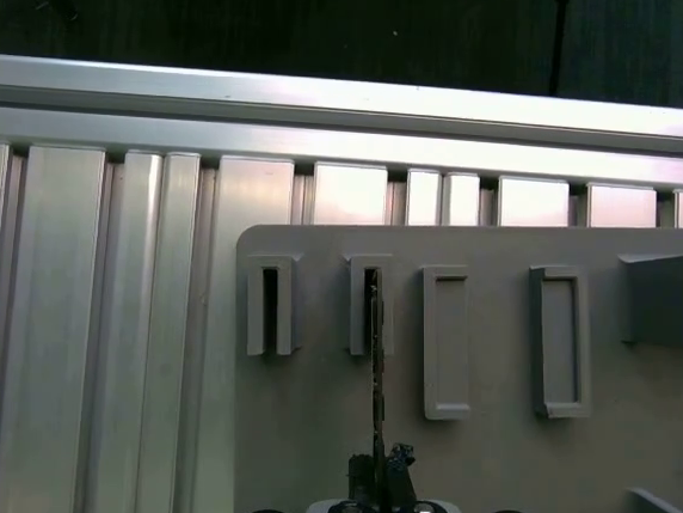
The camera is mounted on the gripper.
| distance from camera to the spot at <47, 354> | 19.0 cm |
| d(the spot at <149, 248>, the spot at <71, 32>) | 110.4 cm |
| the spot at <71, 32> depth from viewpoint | 104.7 cm |
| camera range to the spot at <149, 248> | 19.7 cm |
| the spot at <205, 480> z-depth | 18.7 cm |
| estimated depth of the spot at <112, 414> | 18.9 cm |
